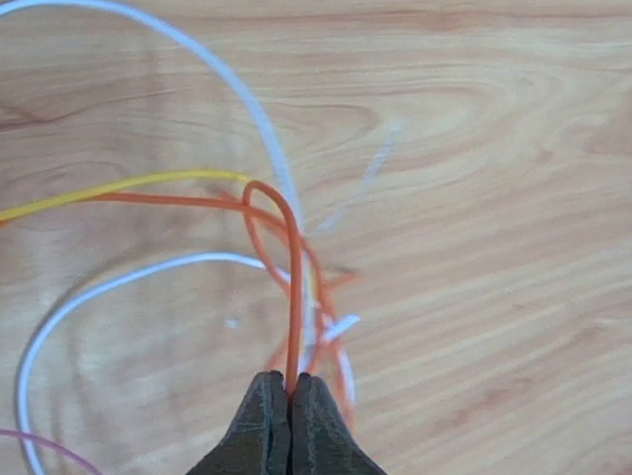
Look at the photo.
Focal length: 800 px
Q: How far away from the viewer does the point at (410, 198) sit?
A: 27.3 cm
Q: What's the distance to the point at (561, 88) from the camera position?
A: 31.6 cm
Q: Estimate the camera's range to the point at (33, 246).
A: 19.6 cm
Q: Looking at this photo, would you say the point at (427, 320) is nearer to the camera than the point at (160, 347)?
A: no
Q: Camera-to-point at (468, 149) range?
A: 28.7 cm
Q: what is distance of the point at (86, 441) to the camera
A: 20.9 cm
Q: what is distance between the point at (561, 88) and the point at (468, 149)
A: 5.7 cm
